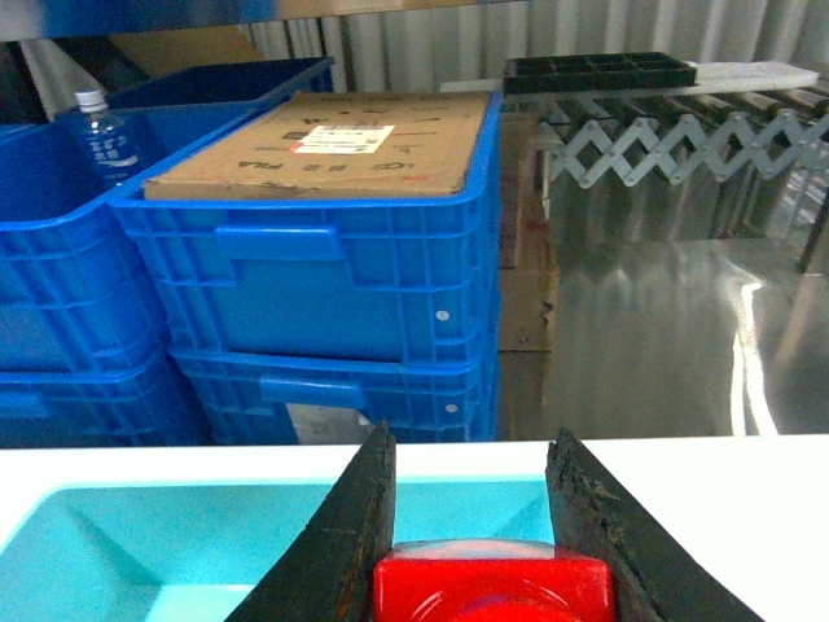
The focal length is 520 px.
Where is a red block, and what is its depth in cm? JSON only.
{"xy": [492, 585], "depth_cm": 6.9}
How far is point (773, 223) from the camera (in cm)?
192.7
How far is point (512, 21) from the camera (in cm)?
166.2
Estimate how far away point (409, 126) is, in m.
0.619
